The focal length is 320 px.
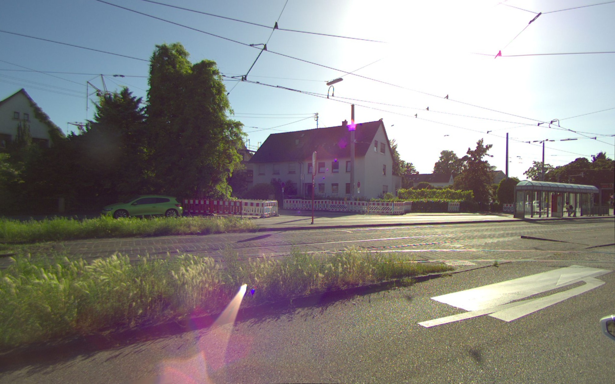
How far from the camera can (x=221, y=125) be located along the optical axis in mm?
23598

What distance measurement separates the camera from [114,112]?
2208 centimetres

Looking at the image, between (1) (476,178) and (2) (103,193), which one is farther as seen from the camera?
(1) (476,178)

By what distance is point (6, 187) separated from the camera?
1823cm

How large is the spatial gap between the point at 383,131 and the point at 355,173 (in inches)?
341

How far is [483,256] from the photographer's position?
7.83m

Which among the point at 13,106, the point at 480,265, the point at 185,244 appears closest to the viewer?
the point at 480,265

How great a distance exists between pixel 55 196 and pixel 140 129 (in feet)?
21.9

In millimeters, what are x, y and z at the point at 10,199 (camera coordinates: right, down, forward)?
(-17441, 306, 18362)

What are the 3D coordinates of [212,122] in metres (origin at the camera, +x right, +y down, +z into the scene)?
(-6.95, -4.92, 22.43)

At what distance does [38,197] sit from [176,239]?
15.5 meters

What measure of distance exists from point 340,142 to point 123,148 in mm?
26519

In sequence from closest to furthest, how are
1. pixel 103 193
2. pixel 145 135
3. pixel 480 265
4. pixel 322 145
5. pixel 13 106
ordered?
pixel 480 265
pixel 103 193
pixel 145 135
pixel 13 106
pixel 322 145

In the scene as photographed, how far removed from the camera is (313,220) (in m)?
17.7

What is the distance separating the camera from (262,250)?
8.02m

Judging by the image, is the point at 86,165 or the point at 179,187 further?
the point at 179,187

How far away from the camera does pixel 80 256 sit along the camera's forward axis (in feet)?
22.9

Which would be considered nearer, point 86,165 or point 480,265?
point 480,265

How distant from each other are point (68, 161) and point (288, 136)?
110 ft

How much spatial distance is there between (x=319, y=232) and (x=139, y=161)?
53.1 ft

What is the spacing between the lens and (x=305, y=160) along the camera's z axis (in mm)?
43703

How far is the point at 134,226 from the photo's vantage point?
11.0 metres

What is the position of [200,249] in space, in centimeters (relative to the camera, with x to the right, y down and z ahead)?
(-286, 139, 823)
